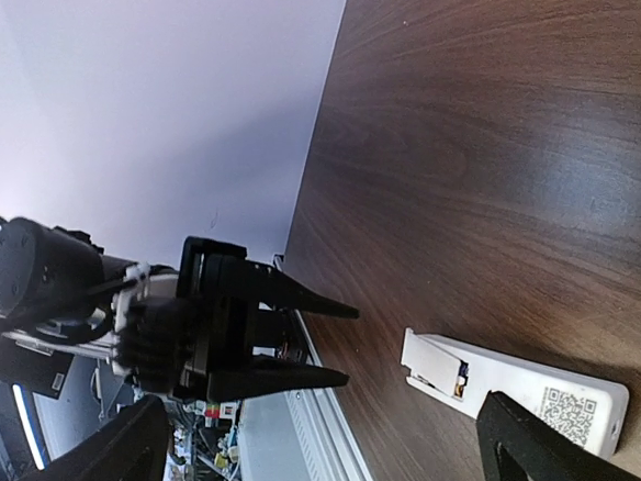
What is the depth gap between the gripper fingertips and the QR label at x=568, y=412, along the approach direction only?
0.013 metres
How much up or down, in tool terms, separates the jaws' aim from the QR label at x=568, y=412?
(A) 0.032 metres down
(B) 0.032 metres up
A
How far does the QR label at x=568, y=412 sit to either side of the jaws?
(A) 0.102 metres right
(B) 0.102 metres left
A
